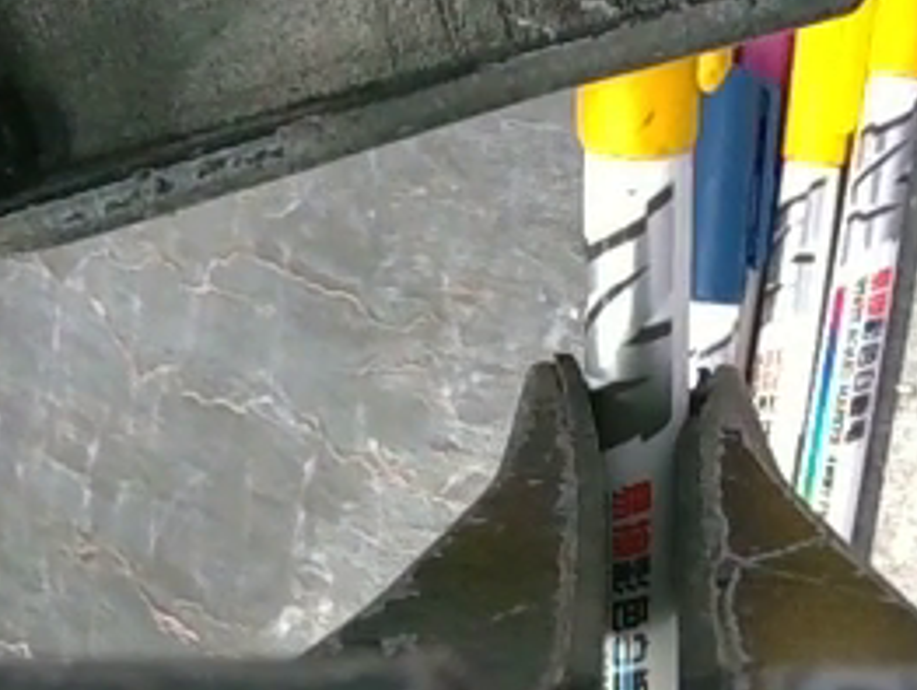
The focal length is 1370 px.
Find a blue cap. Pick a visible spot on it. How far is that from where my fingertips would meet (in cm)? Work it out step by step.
Where the fingertips would meet: pixel (651, 411), depth ≈ 14.9 cm
Blue cap: pixel (733, 197), depth ≈ 23.0 cm
Ahead = object depth - fingertip depth = 23.0 - 14.9 = 8.1 cm
Right of the fingertips ≈ 1.3 cm
Down from the fingertips ≈ -2.7 cm
Straight-line distance = √(ahead² + right² + down²) = √(8.1² + 1.3² + (-2.7)²) = 8.6 cm
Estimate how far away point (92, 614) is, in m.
0.348
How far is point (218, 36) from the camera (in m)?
0.109
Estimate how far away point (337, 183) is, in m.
0.304
